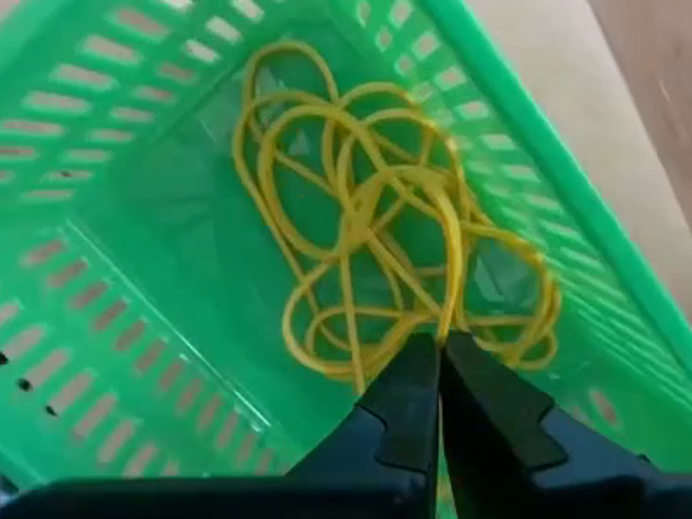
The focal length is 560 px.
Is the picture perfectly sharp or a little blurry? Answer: A little blurry
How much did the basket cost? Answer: The photo doesn't show what the basket cost, so I can't tell.
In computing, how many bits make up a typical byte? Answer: Eight bits
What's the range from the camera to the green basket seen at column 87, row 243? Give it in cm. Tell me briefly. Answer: Measured from the camera, the green basket seen at column 87, row 243 is 15.0 cm away.
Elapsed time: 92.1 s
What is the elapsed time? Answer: 92.1 s
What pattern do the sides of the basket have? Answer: Rows of elongated slots
